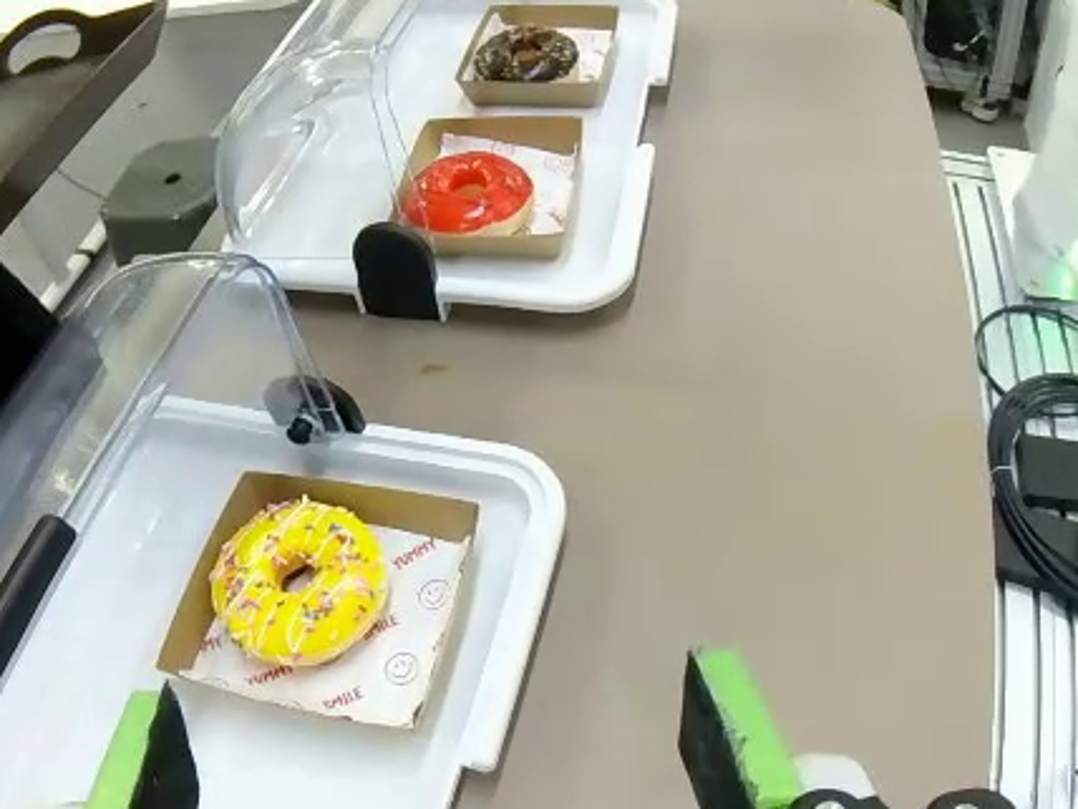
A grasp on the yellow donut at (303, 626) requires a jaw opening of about 8.9 cm.
